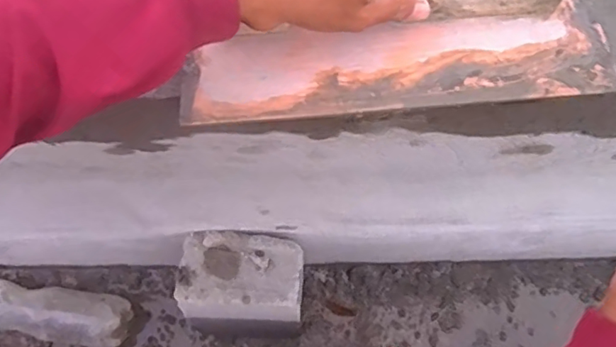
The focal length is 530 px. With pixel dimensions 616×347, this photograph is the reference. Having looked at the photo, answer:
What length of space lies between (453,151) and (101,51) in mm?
347

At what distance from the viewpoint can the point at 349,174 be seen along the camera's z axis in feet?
1.910

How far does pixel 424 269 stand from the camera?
1.031 metres

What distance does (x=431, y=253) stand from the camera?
978mm

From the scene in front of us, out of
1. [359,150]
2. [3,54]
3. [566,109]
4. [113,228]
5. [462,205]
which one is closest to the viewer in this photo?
[3,54]

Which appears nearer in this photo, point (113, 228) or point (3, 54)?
point (3, 54)

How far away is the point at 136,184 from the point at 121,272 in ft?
1.607

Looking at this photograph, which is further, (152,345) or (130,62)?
(152,345)

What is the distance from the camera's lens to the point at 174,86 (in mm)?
405

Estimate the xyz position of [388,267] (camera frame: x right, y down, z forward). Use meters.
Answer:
(0.157, 0.179, 1.033)

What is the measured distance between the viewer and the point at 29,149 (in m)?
0.495

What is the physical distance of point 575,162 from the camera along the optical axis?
55.0 centimetres

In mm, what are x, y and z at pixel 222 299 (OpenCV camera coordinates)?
(-121, 177, 779)

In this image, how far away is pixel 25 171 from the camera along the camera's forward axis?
0.539 meters

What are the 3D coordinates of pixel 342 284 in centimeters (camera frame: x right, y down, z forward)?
(6.9, 21.2, 104.6)

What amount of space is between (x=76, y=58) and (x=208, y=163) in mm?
252

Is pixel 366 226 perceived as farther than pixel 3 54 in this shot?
Yes

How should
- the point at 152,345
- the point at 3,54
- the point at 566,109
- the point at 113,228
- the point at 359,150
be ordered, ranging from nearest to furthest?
the point at 3,54, the point at 566,109, the point at 359,150, the point at 113,228, the point at 152,345

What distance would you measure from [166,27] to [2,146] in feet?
0.381

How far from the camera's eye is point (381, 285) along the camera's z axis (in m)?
1.034

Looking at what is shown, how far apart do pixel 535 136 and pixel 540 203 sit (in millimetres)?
244

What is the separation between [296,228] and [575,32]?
493 mm

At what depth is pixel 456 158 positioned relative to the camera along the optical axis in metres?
0.540
